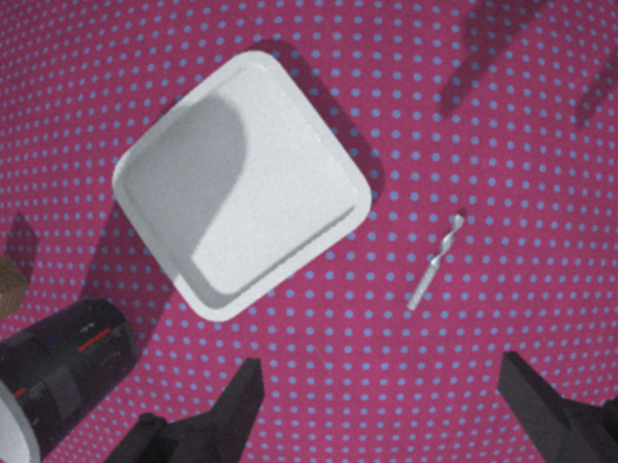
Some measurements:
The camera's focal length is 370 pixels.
Is the drill bit on the gripper's line, within 20 millimetres? True or false?
false

Looking at the image, how far left or right of the fingertips is the can?
left 165 millimetres

Is it an upward or downward move in the gripper's image to point at the can?
down

How big is the sideways gap from the hand to the cube, and which way?
left 277 millimetres

how far r the fingers from the tray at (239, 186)
142 millimetres

